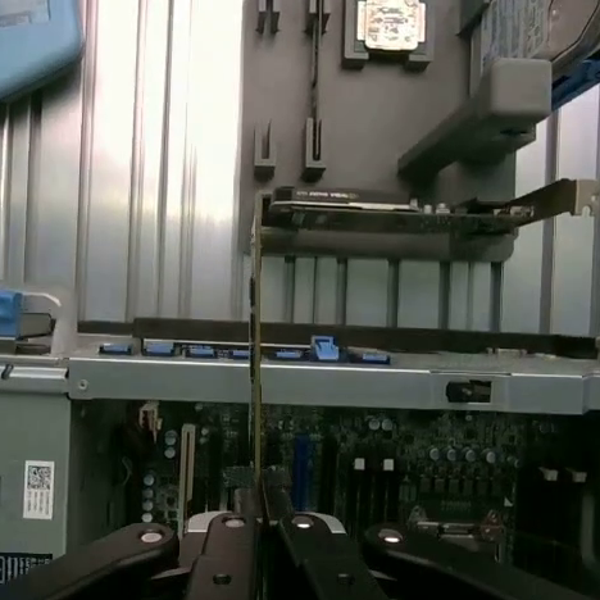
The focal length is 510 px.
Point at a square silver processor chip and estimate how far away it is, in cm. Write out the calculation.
Position in the image: (394, 22)
Opposite edges: (366, 25), (425, 25)
Apparent span = 425 − 366 = 59 px
Physical span ≈ 4.3 cm
Distance = focal length × physical span ÷ apparent span = 510 × 4.3 ÷ 59 = 37.2 cm
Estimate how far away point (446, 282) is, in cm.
38.5
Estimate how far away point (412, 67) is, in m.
0.37
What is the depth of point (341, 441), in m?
0.37
